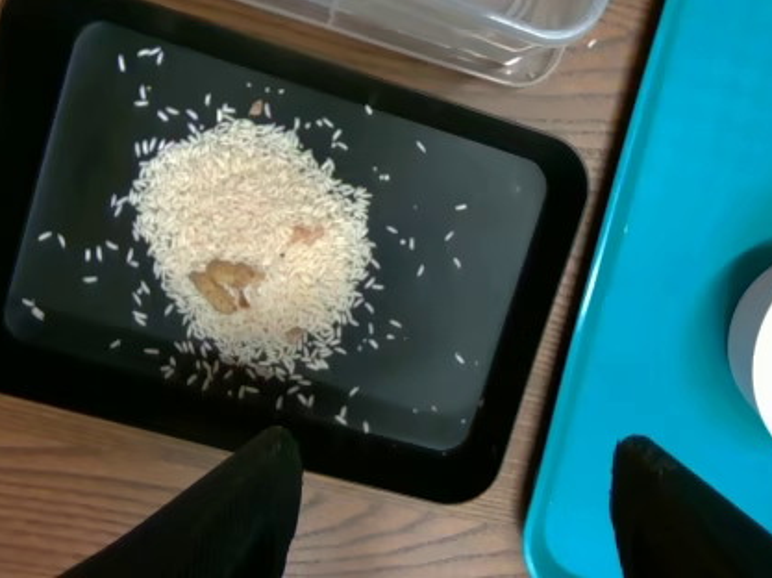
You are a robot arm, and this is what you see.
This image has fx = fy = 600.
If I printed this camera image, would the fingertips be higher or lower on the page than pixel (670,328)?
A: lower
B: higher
A: lower
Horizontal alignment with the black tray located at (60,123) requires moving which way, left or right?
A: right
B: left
B: left
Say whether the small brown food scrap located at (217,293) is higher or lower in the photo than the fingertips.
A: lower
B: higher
B: higher
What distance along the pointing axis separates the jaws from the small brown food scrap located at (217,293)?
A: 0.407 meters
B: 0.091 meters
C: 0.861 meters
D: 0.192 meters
D: 0.192 meters
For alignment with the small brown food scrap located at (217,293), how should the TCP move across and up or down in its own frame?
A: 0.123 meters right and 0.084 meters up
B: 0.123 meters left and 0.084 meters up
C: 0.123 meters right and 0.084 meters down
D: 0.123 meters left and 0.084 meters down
D: 0.123 meters left and 0.084 meters down
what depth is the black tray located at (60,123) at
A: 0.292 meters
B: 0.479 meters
A: 0.292 meters
